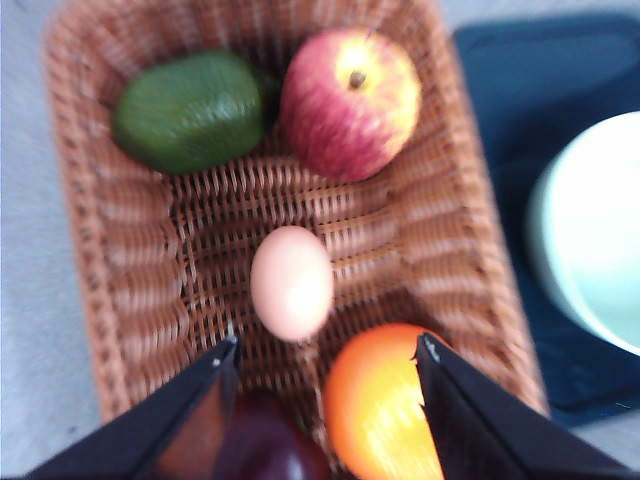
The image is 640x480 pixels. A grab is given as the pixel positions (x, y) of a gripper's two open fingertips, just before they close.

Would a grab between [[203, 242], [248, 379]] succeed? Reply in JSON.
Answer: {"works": false, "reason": "misses"}

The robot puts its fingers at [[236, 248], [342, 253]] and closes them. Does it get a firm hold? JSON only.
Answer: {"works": true}

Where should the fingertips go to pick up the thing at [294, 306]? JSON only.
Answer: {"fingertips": [[230, 283], [345, 283]]}

